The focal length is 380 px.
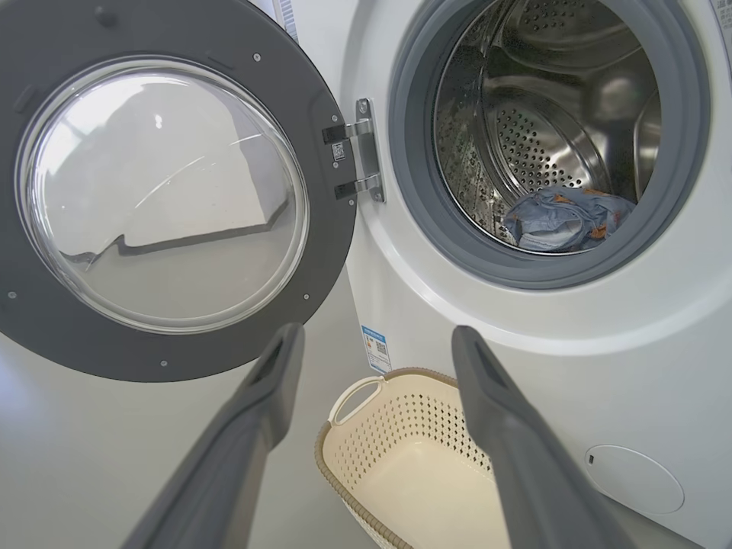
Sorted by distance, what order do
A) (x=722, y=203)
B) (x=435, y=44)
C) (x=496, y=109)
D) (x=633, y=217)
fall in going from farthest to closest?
(x=496, y=109) → (x=435, y=44) → (x=633, y=217) → (x=722, y=203)

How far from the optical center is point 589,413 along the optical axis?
424 millimetres

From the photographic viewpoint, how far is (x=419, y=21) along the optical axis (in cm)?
37.4

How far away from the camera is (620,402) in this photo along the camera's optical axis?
0.390 meters

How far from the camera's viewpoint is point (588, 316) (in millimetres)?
393

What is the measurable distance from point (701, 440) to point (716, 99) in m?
0.306

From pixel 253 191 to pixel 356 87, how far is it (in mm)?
188

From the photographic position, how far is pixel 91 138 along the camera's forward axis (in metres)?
0.339

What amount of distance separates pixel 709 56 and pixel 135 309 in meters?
0.551

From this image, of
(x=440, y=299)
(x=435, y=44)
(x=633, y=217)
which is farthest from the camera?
(x=440, y=299)

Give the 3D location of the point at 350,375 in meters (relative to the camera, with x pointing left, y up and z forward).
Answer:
(0.030, -0.209, 0.779)

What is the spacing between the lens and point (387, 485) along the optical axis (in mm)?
553

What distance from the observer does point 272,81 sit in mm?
408

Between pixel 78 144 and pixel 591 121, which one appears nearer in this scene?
pixel 78 144

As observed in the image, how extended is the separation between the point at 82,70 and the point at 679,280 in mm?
559

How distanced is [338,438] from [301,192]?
0.330 meters

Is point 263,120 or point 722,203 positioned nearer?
point 722,203

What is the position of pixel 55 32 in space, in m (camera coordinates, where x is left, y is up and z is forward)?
(0.268, 0.209, 0.308)

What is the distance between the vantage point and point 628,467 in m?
0.417

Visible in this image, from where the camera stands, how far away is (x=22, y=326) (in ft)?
1.195

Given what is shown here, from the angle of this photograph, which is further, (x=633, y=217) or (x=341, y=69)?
(x=341, y=69)

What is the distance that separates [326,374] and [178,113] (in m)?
0.573

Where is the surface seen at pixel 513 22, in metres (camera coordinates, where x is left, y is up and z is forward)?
(-0.226, 0.385, 0.558)
